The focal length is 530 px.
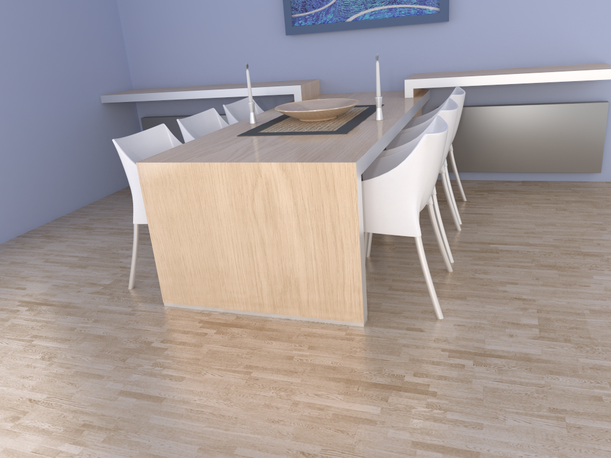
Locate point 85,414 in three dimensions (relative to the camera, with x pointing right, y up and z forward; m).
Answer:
(-0.77, -0.65, 1.86)

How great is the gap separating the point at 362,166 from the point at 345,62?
92.5 inches

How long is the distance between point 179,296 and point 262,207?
678 millimetres

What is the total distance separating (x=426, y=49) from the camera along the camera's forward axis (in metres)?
3.97

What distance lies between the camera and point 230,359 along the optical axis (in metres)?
2.11

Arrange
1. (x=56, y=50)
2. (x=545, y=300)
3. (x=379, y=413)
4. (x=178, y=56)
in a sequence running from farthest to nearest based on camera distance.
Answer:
1. (x=178, y=56)
2. (x=56, y=50)
3. (x=545, y=300)
4. (x=379, y=413)

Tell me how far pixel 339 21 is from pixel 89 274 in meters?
2.58

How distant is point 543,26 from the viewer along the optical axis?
367 centimetres

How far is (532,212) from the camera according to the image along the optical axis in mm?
3411

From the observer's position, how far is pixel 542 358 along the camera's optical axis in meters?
1.95

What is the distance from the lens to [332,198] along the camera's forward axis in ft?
6.87

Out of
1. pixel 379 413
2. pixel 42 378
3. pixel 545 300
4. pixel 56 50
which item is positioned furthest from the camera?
pixel 56 50

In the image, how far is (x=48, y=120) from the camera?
4.01m

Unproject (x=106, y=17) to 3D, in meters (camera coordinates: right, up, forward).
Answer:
(-1.71, 1.82, 4.55)

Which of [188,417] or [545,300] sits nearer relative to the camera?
[188,417]

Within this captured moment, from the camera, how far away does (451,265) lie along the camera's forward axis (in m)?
2.76

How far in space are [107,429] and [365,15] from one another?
11.0 feet

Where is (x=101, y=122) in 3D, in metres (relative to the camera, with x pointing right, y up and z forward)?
(-1.76, 0.91, 4.54)

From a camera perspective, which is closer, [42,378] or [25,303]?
[42,378]

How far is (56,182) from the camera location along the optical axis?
13.5ft

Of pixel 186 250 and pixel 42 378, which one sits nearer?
pixel 42 378

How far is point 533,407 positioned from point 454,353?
1.20 ft

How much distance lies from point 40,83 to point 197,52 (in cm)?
131
